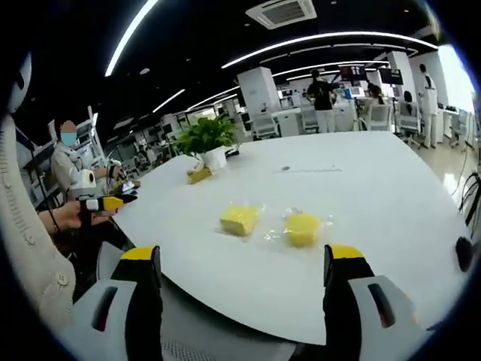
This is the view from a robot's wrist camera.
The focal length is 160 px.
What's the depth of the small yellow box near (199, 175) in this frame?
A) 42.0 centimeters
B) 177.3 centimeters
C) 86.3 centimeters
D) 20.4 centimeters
C) 86.3 centimeters
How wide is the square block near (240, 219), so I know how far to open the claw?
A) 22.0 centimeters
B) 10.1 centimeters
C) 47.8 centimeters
B) 10.1 centimeters
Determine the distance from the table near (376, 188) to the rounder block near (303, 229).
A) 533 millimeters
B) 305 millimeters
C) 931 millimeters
B) 305 millimeters
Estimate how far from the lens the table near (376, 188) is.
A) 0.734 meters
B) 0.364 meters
B) 0.364 meters
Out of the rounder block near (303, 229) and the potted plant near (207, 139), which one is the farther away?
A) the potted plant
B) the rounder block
A) the potted plant
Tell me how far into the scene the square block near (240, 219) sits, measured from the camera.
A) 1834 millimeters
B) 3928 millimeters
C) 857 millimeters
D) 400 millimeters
D) 400 millimeters
